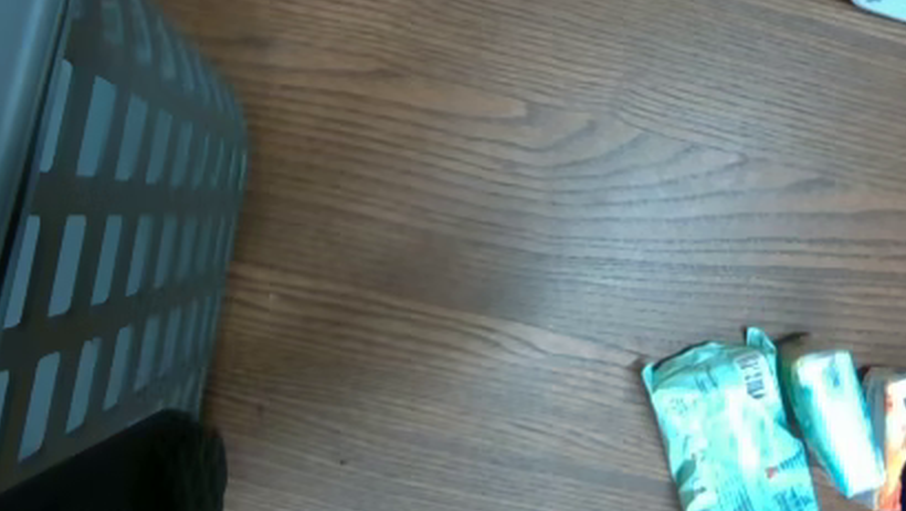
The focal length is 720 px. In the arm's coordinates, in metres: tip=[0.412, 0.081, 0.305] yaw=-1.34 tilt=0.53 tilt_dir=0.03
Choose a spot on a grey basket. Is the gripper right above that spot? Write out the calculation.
Grey basket: pixel (62, 255)
Where the gripper would land: (488, 293)
Gap right in the image ≈ -0.112 m
Gap up in the image ≈ 0.023 m
Image right, in the arm's axes = (cos(yaw), sin(yaw)) = (cos(-1.34), sin(-1.34)) = (0.229, -0.973)
Image up, in the arm's axes = (-sin(yaw), cos(yaw)) = (0.973, 0.229)
Move = gap right * image right + gap up * image up = -0.112 * (0.229, -0.973) + 0.023 * (0.973, 0.229) = (-0.003, 0.114) m
Target = tip + move = (0.412, 0.081) + (-0.003, 0.114) = (0.409, 0.195) m
Distance to move = sqrt((-0.003)^2 + 0.114^2) = 0.114 m
Lined up (within 0.02 m)? 0.114 >= 0.02, so no
